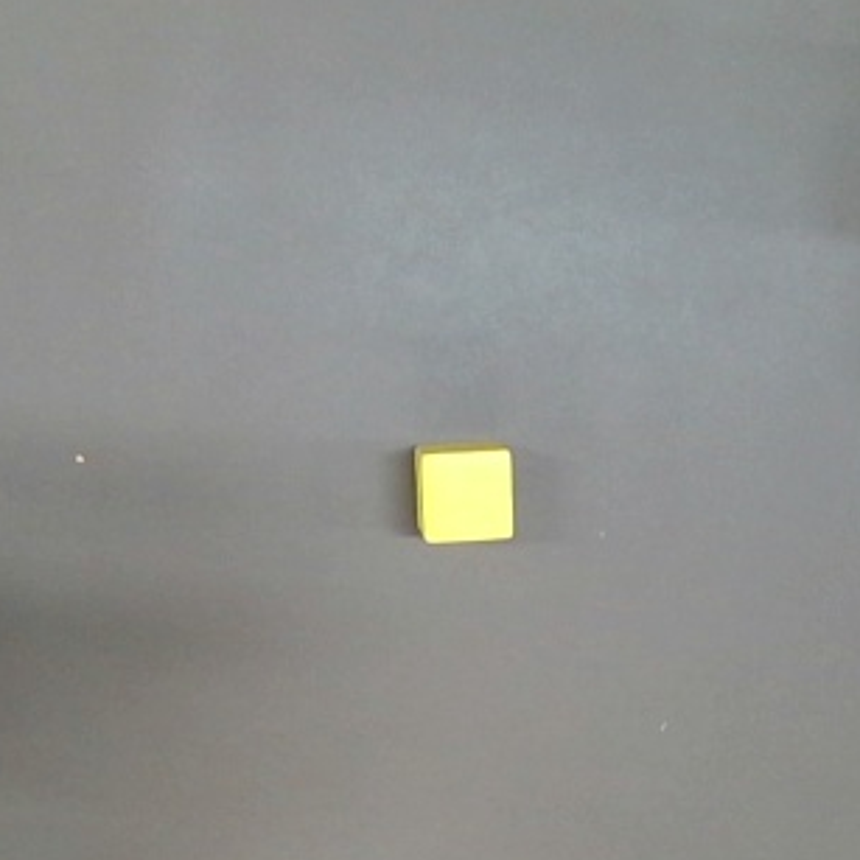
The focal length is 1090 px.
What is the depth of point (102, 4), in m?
0.585
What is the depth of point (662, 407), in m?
0.633
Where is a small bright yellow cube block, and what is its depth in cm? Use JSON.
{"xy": [466, 480], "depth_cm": 59.0}
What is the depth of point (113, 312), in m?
0.614
